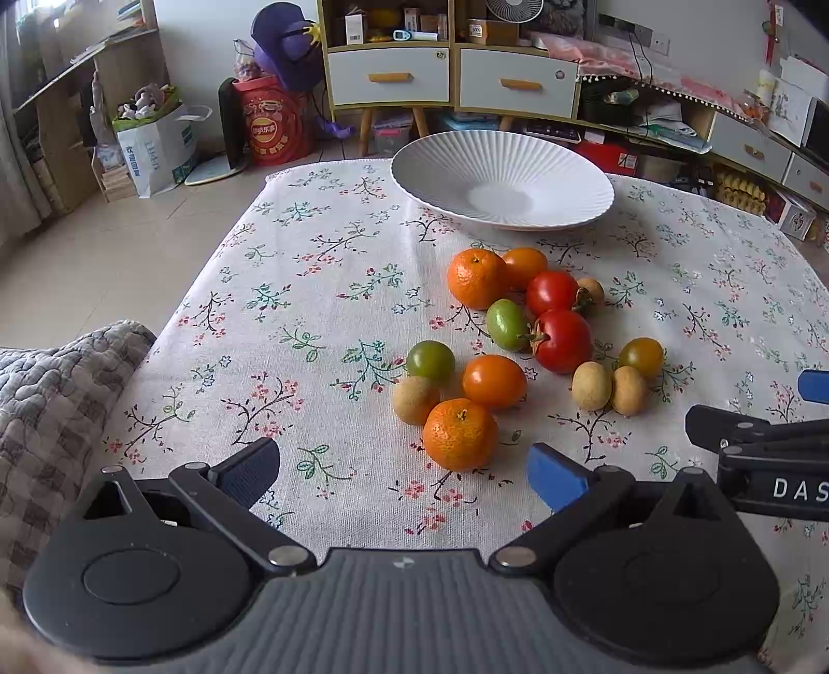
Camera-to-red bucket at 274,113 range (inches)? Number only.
41.4
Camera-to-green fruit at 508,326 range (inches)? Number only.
8.8
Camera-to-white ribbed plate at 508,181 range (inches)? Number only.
14.2
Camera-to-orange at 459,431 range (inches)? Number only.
6.9
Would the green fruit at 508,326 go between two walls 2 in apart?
yes
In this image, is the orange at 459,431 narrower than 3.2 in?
yes
